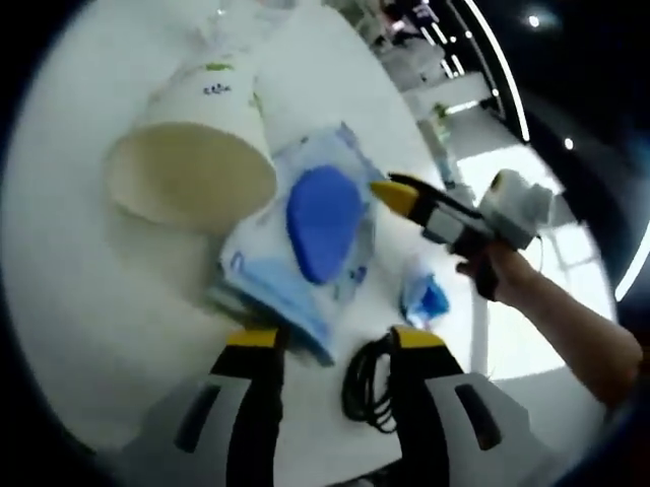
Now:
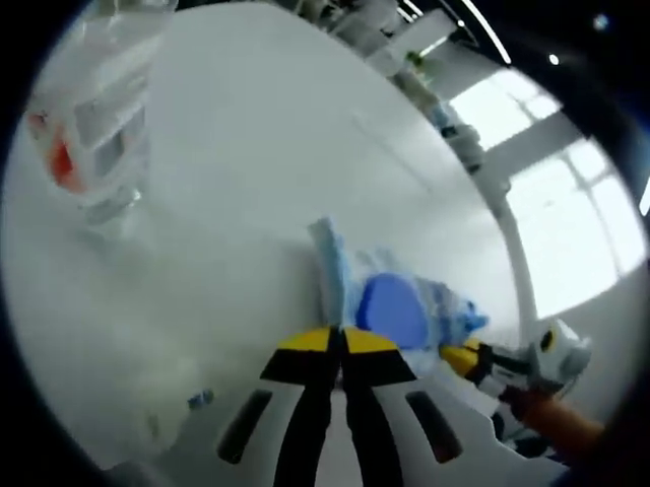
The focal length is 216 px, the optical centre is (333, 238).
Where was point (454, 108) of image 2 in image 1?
[460, 168]
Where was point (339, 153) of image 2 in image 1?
[358, 116]
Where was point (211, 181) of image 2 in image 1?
[282, 71]
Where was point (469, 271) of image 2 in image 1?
[436, 274]
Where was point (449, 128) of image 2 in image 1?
[449, 183]
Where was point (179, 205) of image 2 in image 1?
[261, 67]
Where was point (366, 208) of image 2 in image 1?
[366, 152]
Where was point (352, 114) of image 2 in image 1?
[373, 106]
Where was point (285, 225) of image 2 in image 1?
[315, 117]
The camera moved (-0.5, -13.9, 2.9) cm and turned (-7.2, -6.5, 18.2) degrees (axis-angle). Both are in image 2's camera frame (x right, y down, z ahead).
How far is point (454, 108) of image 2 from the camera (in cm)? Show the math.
In image 1: (460, 168)
Lens distortion: too large to triangulate
Depth ≈ 311.4 cm
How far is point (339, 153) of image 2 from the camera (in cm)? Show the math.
In image 1: (358, 116)
Lens distortion: too large to triangulate
Depth ≈ 24.9 cm
